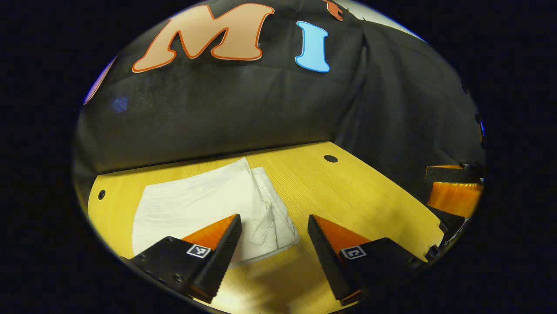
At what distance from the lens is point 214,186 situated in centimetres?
24.8

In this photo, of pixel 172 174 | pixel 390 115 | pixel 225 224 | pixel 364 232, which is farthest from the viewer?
pixel 390 115

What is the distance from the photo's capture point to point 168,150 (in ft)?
0.97

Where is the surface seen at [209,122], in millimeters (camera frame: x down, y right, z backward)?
(-106, -171, -307)

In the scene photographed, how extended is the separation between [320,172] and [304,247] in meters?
0.24

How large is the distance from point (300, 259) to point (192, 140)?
0.38 meters

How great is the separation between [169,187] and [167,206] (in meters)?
0.06

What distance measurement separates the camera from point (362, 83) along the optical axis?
1.391 feet

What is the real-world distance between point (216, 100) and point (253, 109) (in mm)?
101

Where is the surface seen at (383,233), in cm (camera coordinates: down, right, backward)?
(17.0, 21.6, -18.4)

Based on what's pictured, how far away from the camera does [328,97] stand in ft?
1.34

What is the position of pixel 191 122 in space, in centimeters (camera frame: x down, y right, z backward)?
(-10.4, -21.3, -28.3)

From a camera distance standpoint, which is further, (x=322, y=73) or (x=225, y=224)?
(x=322, y=73)

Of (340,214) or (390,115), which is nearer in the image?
(340,214)

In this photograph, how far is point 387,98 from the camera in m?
0.41

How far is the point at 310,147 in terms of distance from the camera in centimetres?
51.5

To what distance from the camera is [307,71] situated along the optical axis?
32.3cm

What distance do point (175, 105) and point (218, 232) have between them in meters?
0.32

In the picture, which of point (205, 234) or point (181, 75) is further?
point (181, 75)

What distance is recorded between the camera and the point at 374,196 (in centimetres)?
29.4

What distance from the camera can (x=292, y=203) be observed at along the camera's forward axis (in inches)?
10.28

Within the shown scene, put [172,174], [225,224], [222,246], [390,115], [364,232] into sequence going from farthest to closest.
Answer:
[390,115]
[172,174]
[364,232]
[225,224]
[222,246]

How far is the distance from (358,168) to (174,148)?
57.0 centimetres
